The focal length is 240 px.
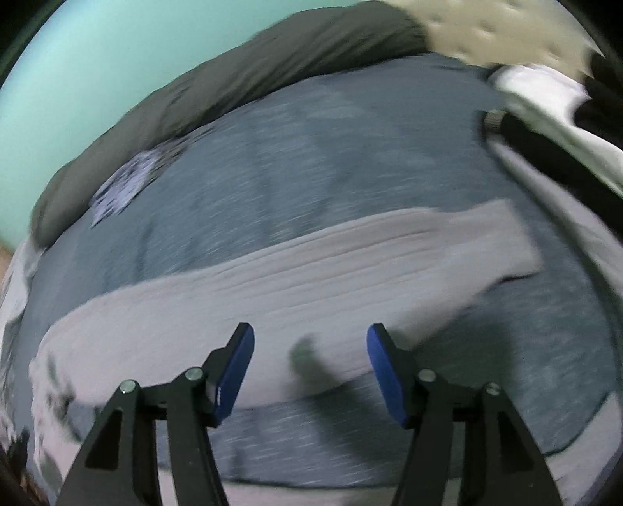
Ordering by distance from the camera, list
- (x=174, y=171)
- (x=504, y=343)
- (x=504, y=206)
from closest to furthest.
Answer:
(x=504, y=343), (x=504, y=206), (x=174, y=171)

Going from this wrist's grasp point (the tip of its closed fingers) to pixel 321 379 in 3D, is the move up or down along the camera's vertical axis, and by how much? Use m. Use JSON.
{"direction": "down", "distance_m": 0.044}

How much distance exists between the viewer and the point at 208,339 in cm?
18.0

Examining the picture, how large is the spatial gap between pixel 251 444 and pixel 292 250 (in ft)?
0.55

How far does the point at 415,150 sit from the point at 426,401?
28.1 cm

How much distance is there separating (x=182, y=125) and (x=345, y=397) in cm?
72.4

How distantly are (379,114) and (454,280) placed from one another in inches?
12.02

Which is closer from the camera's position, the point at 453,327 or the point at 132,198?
the point at 453,327

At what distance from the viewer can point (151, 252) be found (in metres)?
0.30

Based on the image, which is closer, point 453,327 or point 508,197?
point 453,327

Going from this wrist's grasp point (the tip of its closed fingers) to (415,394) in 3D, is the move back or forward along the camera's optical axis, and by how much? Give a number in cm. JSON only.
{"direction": "back", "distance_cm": 6.0}

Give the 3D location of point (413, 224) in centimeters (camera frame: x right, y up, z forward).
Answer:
(8.6, 3.4, 18.1)

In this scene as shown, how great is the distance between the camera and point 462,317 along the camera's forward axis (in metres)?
0.14

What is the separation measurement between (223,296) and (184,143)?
0.53m

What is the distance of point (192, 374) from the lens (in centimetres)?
7.4

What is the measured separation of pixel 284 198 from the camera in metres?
0.27

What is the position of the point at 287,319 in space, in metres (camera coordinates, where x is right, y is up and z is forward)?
(-0.016, -0.039, 0.171)

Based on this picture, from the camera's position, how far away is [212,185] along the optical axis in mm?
337

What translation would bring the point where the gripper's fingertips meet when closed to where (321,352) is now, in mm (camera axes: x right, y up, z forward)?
(7, -26, 33)

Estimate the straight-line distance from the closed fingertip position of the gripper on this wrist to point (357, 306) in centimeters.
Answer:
5.3

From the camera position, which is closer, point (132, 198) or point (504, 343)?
point (504, 343)

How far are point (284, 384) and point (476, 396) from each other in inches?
5.28

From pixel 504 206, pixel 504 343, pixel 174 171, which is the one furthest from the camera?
pixel 174 171

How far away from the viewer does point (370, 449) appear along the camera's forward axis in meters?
0.12

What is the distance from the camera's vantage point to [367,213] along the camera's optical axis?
216 millimetres

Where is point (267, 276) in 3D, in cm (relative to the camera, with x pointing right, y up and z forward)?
(-3.6, -0.9, 20.0)

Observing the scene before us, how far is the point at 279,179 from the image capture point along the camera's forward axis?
0.954ft
